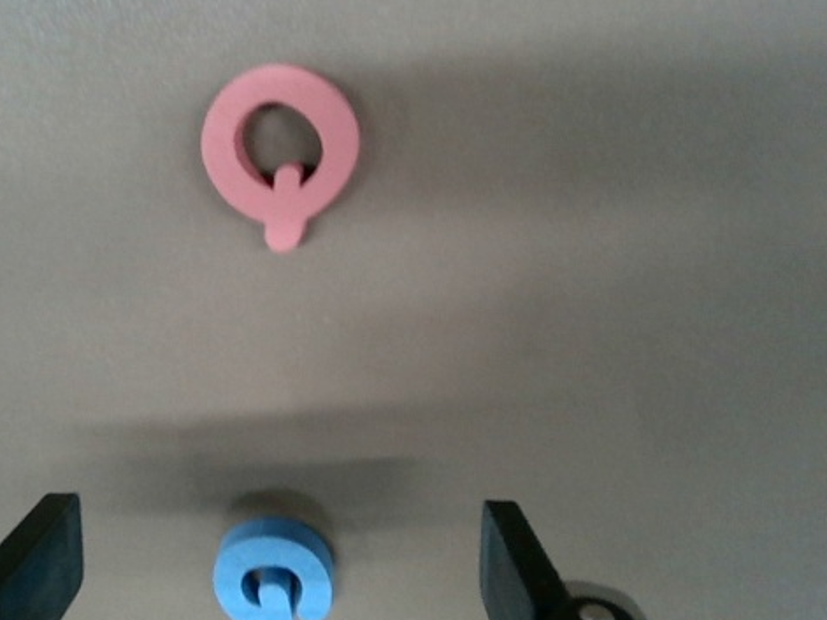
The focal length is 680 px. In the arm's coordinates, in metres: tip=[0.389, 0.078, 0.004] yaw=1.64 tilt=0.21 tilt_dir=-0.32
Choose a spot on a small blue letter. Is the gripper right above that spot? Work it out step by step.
Small blue letter: at (274, 580)
Spot straight below the gripper: (290, 496)
Error right in the image ≈ -0.005 m
Error up in the image ≈ -0.024 m
Image right, in the arm's axes = (cos(yaw), sin(yaw)) = (cos(1.64), sin(1.64)) = (-0.069, 0.998)
Image up, in the arm's axes = (-sin(yaw), cos(yaw)) = (-0.998, -0.069)
Move = error right × image right + error up × image up = -0.005 × (-0.069, 0.998) + (-0.024) × (-0.998, -0.069) = (0.024, -0.003) m
Target = tip + move = (0.389, 0.078) + (0.024, -0.003) = (0.413, 0.075) m
Length of the move = √(0.024² + (-0.003)²) = 0.024 m
Lined up (within 0.02 m)? 0.024 ≥ 0.02, so no
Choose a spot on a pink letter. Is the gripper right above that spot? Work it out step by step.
Pink letter: at (281, 171)
Spot straight below the gripper: (290, 496)
Error right in the image ≈ 0.003 m
Error up in the image ≈ 0.086 m
Image right, in the arm's axes = (cos(yaw), sin(yaw)) = (cos(1.64), sin(1.64)) = (-0.069, 0.998)
Image up, in the arm's axes = (-sin(yaw), cos(yaw)) = (-0.998, -0.069)
Move = error right × image right + error up × image up = 0.003 × (-0.069, 0.998) + 0.086 × (-0.998, -0.069) = (-0.086, -0.003) m
Target = tip + move = (0.389, 0.078) + (-0.086, -0.003) = (0.303, 0.075) m
Length of the move = √((-0.086)² + (-0.003)²) = 0.086 m
Lined up (within 0.02 m)? 0.086 ≥ 0.02, so no
